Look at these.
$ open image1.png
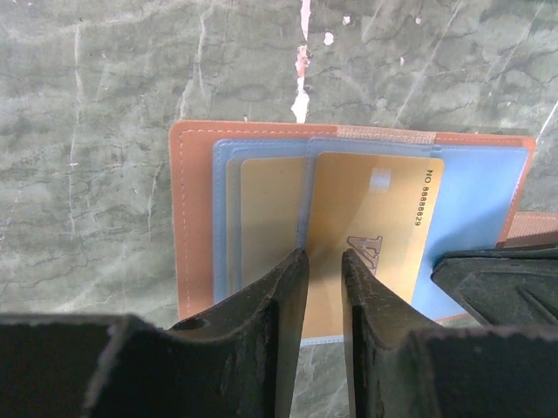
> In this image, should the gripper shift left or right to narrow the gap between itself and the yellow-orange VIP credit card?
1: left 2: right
2
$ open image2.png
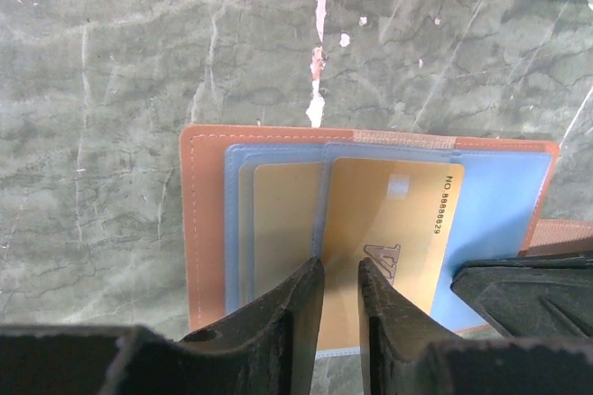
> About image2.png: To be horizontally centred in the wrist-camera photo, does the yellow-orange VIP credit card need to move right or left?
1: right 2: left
2
